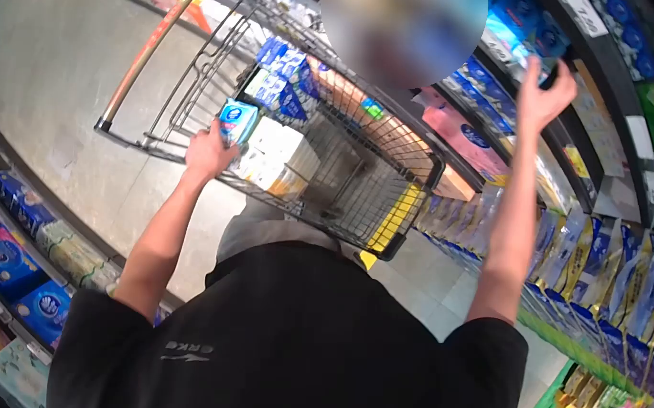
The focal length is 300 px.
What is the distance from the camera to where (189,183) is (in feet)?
1.456

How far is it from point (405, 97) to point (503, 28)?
57.9cm

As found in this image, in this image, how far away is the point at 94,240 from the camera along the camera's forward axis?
3.854 ft

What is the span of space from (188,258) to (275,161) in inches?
36.55

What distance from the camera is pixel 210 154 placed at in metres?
0.477

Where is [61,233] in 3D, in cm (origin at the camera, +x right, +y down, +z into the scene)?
(-128.4, 15.4, 100.0)

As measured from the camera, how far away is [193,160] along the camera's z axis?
475 mm

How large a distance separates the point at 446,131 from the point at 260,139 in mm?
617

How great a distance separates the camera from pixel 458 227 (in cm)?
107.2

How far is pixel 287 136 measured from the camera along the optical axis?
0.647m

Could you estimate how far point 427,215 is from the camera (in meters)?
1.407

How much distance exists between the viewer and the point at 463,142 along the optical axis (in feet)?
2.870

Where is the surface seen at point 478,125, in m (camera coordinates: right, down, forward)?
(0.392, -0.193, 0.657)

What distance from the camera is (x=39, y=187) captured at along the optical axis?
108.9 centimetres

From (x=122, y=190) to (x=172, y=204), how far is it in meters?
1.148

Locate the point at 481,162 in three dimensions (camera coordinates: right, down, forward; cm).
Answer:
(53.0, -13.6, 89.4)
